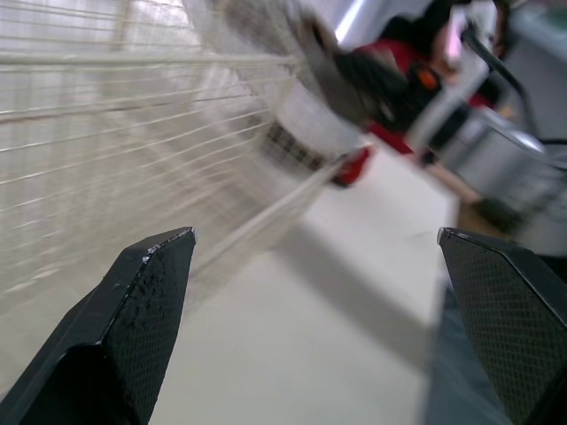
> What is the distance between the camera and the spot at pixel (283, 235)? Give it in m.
0.315 m
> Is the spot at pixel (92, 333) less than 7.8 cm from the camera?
yes
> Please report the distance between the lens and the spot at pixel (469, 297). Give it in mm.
85 mm
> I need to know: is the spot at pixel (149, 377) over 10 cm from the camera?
no
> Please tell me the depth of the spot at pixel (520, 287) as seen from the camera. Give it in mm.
67 mm
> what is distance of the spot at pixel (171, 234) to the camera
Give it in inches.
3.5 in
